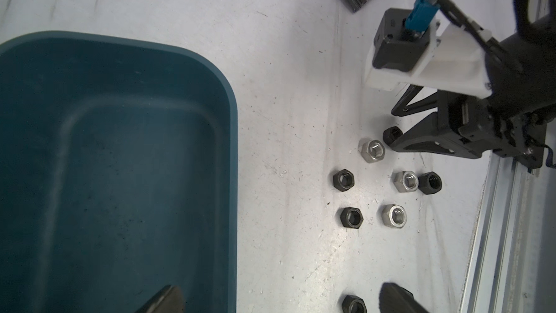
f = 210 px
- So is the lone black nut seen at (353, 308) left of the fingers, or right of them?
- Right.
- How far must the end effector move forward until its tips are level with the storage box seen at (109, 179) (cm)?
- ~10.2 centimeters.
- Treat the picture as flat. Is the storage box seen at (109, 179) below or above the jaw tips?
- Above.
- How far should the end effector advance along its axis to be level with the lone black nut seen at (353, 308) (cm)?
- ~7.0 centimeters.
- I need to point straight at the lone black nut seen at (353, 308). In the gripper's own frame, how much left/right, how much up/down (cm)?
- Right by 8.0 centimeters, down by 12.2 centimeters.
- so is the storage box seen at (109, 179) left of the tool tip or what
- Yes.
